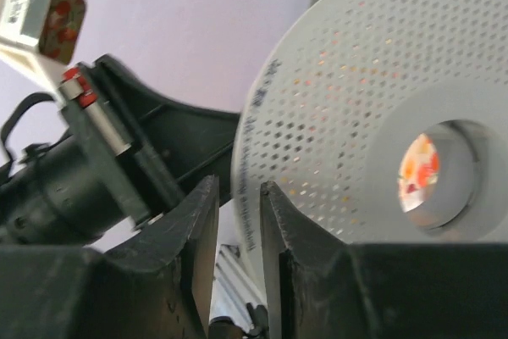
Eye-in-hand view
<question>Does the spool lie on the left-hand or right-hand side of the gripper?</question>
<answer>My answer: right.</answer>
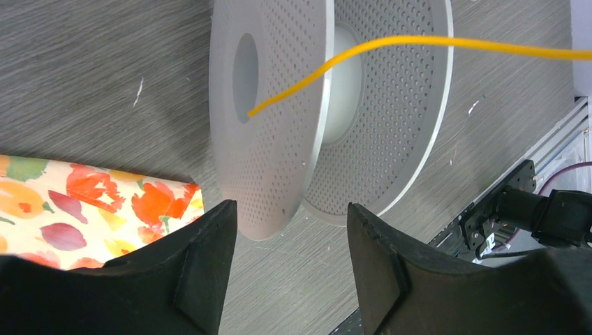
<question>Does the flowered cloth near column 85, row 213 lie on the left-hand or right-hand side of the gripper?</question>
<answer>My answer: left.</answer>
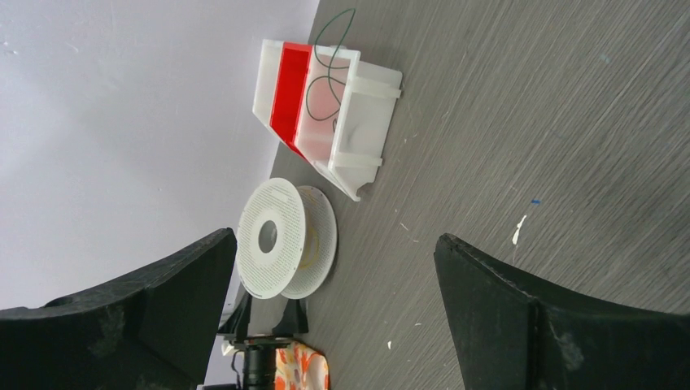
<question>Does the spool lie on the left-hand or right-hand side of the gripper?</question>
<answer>My answer: left.</answer>
